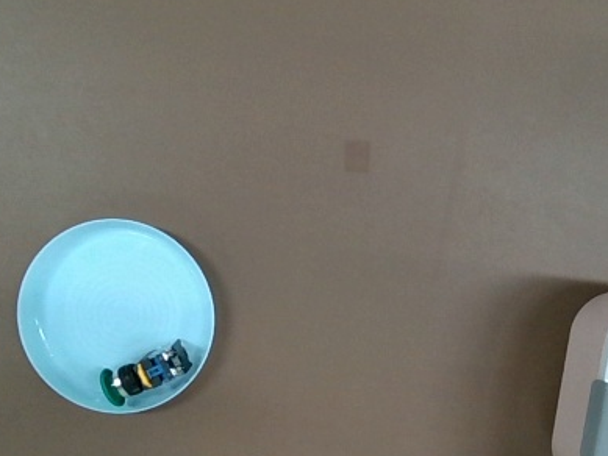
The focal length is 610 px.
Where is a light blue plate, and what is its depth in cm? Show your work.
Pixel: (113, 288)
Opposite edges: (17, 316), (213, 316)
Apparent span = 213 − 17 = 196 px
Physical span ≈ 18.3 cm
Depth = focal length × physical span / apparent span = 610 × 18.3 / 196 = 57.0 cm
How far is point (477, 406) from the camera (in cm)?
59.9
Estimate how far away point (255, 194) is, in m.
0.57
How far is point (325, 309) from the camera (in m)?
0.59
